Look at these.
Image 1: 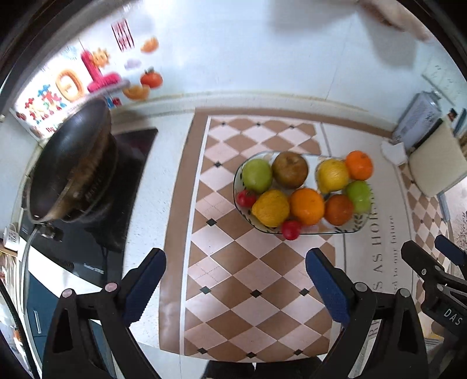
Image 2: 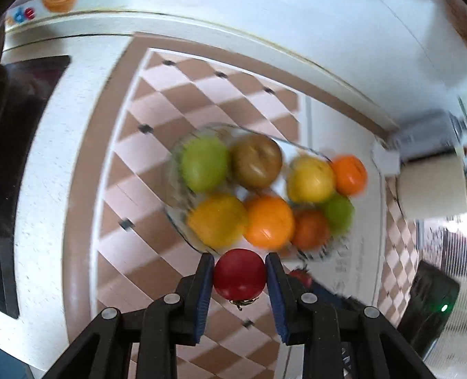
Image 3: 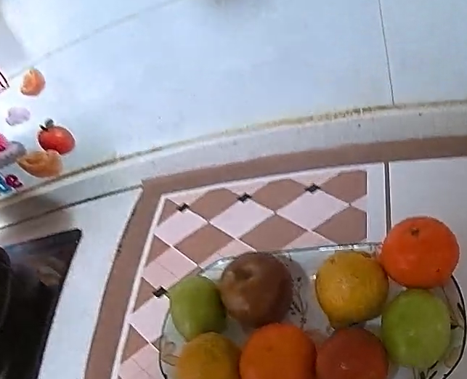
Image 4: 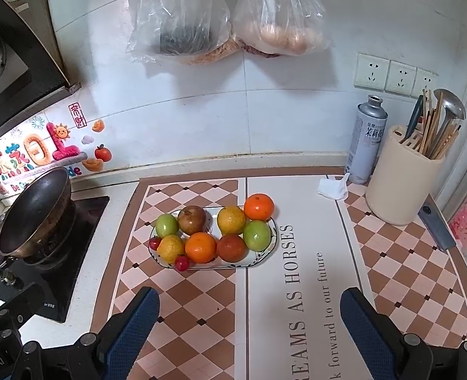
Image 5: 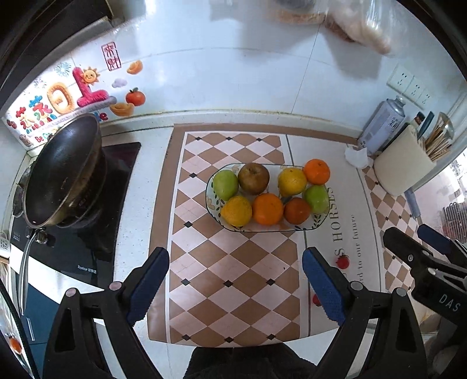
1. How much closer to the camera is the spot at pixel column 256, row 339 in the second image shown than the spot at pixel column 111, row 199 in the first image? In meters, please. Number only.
0.091
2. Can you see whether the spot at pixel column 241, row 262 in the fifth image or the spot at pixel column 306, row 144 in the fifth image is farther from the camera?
spot at pixel column 306, row 144 in the fifth image
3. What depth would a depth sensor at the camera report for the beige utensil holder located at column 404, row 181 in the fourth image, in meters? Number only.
0.413
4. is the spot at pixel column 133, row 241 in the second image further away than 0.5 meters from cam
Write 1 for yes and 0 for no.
0
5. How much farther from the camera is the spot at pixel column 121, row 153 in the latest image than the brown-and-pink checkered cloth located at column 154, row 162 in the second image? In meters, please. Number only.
0.190
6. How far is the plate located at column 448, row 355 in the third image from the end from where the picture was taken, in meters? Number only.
0.301
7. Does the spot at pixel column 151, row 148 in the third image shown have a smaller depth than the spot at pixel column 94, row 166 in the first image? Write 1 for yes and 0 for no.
0
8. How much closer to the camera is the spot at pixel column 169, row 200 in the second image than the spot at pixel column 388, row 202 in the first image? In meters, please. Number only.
0.093
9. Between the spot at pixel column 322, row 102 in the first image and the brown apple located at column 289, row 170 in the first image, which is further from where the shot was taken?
spot at pixel column 322, row 102 in the first image
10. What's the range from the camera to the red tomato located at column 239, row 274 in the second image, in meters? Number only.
0.106
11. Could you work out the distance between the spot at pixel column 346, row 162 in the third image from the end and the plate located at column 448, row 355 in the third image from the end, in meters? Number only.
0.274
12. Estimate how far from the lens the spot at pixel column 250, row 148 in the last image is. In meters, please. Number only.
0.465
